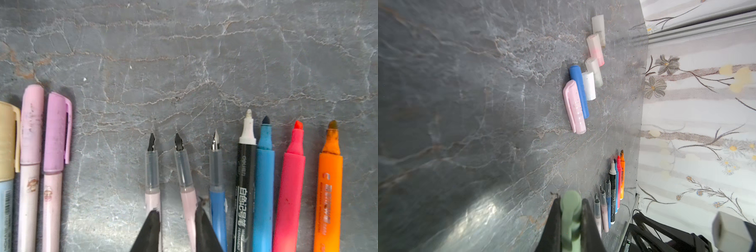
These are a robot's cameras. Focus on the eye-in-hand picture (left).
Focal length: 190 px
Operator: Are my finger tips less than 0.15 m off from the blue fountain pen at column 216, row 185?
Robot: yes
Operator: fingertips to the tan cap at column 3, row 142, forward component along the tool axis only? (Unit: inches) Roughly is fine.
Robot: 2
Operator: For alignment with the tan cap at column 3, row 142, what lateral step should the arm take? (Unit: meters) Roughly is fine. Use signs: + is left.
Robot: 0.13
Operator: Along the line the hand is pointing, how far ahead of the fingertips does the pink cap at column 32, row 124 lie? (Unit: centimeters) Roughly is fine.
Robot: 6
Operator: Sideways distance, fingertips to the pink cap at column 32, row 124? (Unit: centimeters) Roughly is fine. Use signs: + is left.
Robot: 11
